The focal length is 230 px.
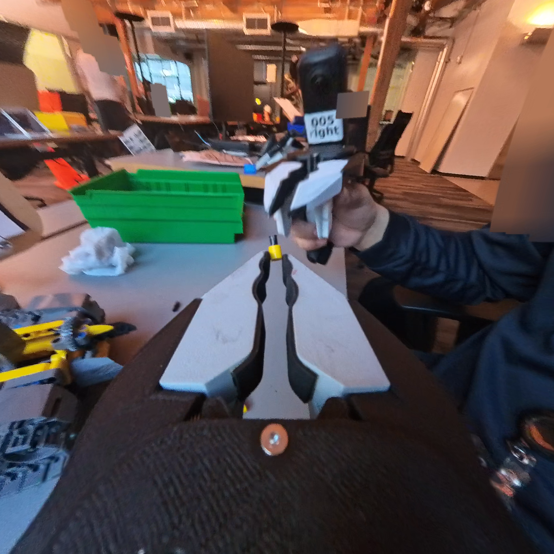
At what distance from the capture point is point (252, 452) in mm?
48

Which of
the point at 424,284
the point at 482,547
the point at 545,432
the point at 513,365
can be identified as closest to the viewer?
the point at 482,547

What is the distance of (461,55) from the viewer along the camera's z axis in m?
4.43

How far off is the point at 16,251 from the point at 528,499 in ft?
1.88

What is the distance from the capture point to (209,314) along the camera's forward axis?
0.287 feet

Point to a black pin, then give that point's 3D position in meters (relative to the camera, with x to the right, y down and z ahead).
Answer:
[272,240], at (-0.003, -0.022, 0.142)

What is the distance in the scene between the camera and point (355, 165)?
0.651 feet

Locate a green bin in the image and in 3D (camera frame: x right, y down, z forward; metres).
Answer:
[162, 204], at (-0.209, -0.132, 0.422)

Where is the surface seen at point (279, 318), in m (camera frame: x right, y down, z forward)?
(0.004, 0.056, 0.315)

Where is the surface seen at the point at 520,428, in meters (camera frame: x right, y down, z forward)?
(0.186, 0.116, 0.178)

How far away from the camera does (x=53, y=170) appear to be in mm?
2478

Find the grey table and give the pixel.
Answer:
(179,269)

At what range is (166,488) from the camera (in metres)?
0.04

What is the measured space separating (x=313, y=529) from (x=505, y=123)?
20.858 feet

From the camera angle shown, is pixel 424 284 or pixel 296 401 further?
pixel 424 284

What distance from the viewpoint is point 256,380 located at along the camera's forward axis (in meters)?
0.08

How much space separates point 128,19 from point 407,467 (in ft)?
17.94

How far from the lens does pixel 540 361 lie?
193mm

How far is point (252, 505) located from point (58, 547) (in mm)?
31

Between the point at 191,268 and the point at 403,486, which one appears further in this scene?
the point at 191,268
